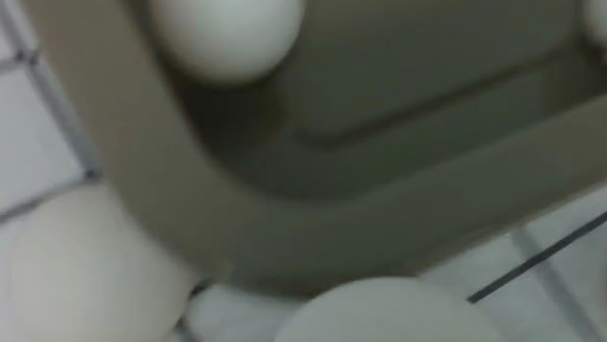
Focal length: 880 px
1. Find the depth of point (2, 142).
About 23.9 cm.
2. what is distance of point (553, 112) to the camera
That's 27.0 cm.
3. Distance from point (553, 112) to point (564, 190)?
About 12.4 cm, straight-line.
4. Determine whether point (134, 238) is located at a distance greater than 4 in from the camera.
Yes
